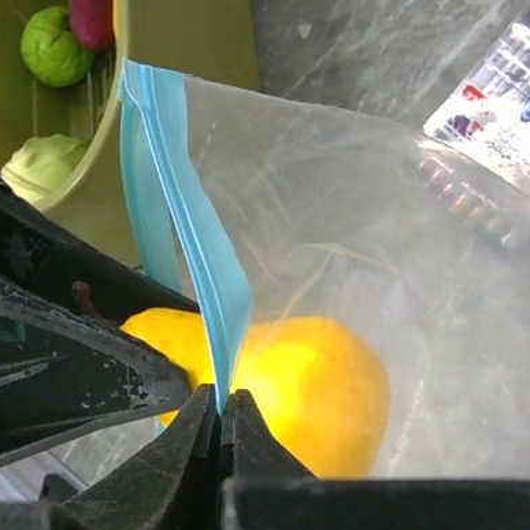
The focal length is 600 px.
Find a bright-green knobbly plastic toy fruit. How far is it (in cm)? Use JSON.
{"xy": [56, 58], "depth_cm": 55.6}
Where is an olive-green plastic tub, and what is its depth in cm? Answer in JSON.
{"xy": [186, 34], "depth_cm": 36.5}
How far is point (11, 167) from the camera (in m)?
0.49
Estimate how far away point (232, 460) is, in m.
0.10
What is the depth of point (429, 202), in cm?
35.8
